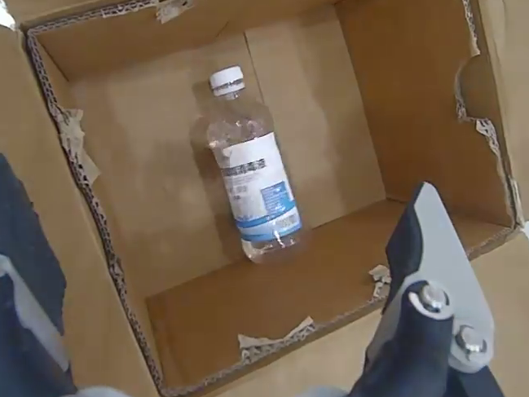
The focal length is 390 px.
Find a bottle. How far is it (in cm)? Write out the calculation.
Pixel: (242, 140)
Edges: (220, 70), (280, 255)
Span in the image = sqrt((280 - 220)^2 + (255 - 70)^2) = 194 px
Physical span: about 17.7 cm
Depth = focal length * physical span / span in the image = 390 * 17.7 / 194 = 35.6 cm
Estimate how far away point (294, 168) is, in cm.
41.2
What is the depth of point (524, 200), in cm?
30.3
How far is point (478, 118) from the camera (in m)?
0.30
